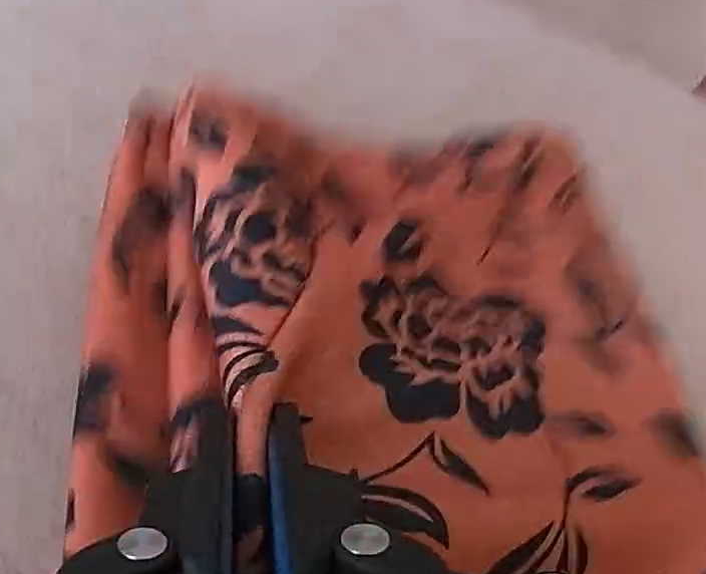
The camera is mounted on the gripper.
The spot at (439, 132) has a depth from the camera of 386 mm.
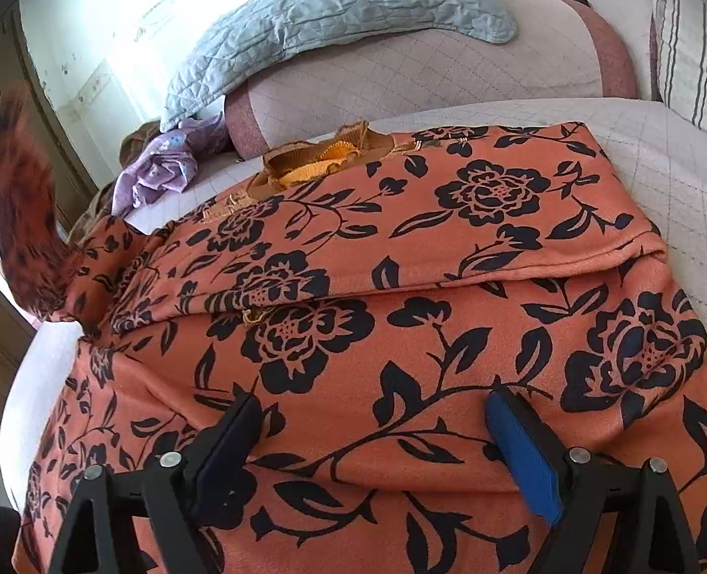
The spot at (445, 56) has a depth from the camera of 369 mm.
